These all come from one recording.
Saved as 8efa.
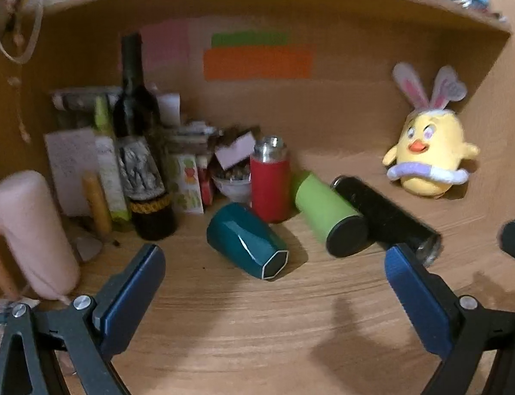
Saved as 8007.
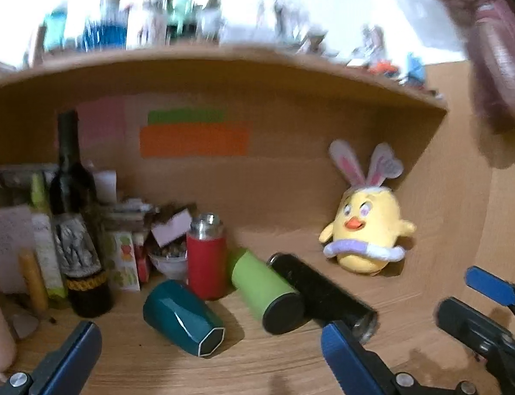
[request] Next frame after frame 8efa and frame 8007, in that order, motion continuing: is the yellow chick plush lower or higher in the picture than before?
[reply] lower
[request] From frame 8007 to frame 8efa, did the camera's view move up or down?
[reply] down
